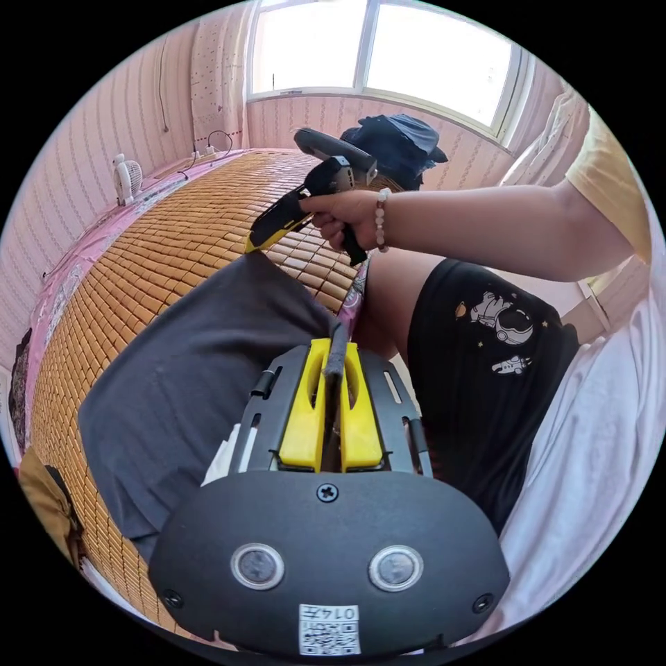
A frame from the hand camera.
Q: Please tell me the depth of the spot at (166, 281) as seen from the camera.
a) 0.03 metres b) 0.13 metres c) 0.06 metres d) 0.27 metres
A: d)
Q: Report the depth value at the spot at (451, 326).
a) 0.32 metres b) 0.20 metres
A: b)
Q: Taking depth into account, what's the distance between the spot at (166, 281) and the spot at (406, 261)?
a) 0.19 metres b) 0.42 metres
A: b)
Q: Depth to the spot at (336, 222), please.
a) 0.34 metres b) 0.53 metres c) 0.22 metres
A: c)
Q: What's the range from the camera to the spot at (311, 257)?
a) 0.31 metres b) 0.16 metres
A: a)
